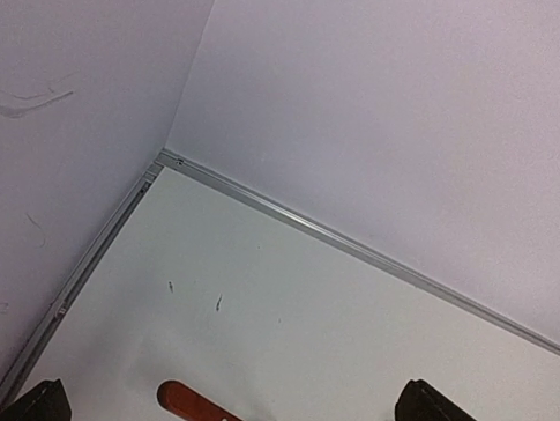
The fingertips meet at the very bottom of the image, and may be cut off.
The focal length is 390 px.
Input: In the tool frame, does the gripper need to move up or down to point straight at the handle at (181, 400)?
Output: Down.
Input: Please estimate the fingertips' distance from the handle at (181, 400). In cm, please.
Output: Approximately 22.4 cm.
